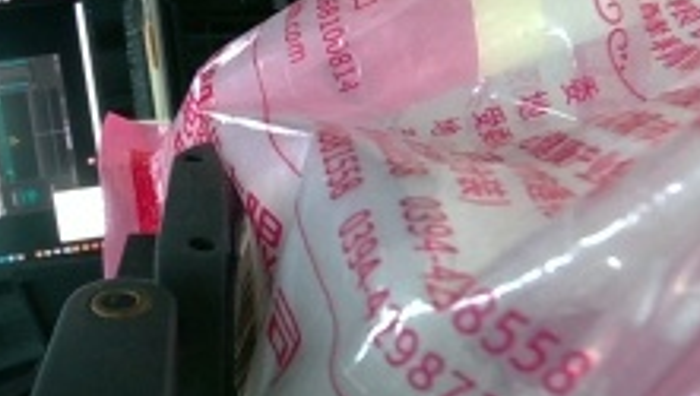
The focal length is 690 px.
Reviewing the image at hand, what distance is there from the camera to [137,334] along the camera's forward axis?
72 mm

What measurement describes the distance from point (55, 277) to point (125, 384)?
7.233ft

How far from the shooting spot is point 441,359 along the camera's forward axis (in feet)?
0.218

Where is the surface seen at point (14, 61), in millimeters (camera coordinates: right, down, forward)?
(-980, -400, 1889)

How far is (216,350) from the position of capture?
0.087 m

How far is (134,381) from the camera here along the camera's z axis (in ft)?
0.211

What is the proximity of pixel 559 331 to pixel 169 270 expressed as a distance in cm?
5.1

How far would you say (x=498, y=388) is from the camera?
6.5 centimetres

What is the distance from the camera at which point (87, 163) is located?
1.975m

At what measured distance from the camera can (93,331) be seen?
2.81 inches

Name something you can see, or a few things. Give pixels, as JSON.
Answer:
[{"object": "bag", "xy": [527, 182]}]

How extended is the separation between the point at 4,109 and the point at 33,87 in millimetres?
107

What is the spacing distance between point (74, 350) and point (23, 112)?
6.829 ft

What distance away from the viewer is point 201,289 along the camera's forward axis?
9.1 centimetres

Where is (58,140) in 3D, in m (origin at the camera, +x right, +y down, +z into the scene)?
(-0.865, -0.170, 1.941)
